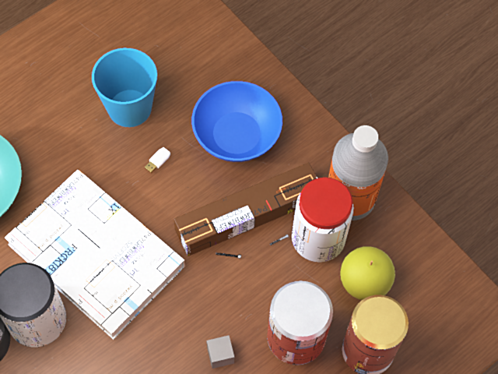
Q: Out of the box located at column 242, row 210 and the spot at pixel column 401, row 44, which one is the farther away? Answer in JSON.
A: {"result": "spot at pixel column 401, row 44"}
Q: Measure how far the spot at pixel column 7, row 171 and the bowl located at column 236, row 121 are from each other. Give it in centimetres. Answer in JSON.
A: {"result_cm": 32}
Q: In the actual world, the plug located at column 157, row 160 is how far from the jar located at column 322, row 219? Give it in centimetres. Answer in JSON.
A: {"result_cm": 27}
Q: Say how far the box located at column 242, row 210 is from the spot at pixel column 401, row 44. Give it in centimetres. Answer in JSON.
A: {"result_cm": 119}
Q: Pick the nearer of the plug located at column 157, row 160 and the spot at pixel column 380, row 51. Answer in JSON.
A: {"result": "plug located at column 157, row 160"}
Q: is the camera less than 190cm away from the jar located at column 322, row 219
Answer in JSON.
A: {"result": true}
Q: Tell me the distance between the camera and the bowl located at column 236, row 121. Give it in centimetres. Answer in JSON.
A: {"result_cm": 147}
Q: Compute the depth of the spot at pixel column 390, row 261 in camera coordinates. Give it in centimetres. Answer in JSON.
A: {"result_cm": 133}
